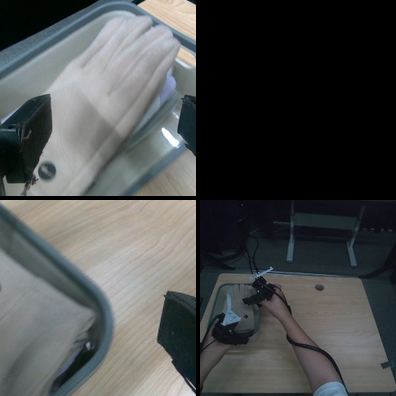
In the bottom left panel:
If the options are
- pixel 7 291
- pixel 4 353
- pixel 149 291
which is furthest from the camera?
pixel 149 291

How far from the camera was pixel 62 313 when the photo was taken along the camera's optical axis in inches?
5.73

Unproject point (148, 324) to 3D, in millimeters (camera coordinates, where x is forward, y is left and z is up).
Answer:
(242, -46, -25)

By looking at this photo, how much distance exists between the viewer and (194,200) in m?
0.341

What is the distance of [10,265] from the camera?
159mm

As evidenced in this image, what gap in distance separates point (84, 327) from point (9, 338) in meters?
0.044

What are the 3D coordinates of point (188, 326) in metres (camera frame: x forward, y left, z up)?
(0.088, -0.030, -0.009)

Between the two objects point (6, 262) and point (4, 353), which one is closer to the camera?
point (4, 353)

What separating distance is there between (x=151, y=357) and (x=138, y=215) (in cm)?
18.3

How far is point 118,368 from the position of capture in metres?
0.216

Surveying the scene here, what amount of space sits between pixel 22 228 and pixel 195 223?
22.8 cm

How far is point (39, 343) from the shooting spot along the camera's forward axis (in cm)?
13.3

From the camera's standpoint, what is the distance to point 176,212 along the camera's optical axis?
326 mm

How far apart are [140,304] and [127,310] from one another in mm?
16

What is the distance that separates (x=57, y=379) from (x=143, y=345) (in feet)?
0.393

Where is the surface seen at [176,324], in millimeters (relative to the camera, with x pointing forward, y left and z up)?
(94, -28, -9)

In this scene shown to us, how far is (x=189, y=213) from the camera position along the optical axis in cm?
32.7

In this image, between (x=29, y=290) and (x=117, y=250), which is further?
(x=117, y=250)

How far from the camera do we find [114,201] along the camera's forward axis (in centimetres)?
33.1

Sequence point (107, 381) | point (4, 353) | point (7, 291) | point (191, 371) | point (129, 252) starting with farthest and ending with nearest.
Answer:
point (129, 252) → point (107, 381) → point (7, 291) → point (4, 353) → point (191, 371)

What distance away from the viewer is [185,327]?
90 millimetres

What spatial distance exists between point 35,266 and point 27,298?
0.043 meters

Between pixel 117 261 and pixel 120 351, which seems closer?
pixel 120 351
